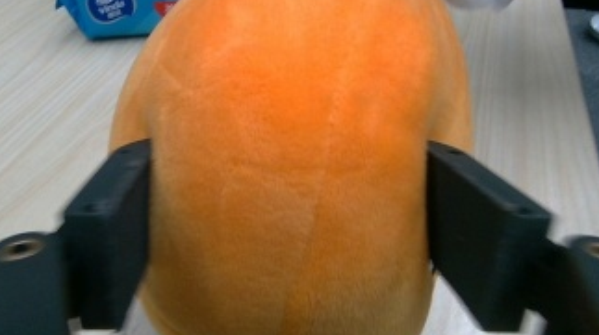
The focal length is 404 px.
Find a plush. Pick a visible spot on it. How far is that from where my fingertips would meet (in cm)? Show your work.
Where the fingertips would meet: pixel (282, 165), depth ≈ 11.4 cm
Plush: pixel (292, 102), depth ≈ 7.6 cm
Forward = object depth - fingertip depth = 7.6 - 11.4 = -3.8 cm
Right of the fingertips ≈ -0.1 cm
Down from the fingertips ≈ -1.4 cm
Distance = √(forward² + right² + down²) = √((-3.8)² + (-0.1)² + (-1.4)²) = 4.1 cm
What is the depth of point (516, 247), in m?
0.067
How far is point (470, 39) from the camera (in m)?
0.269
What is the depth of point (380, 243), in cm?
7.6
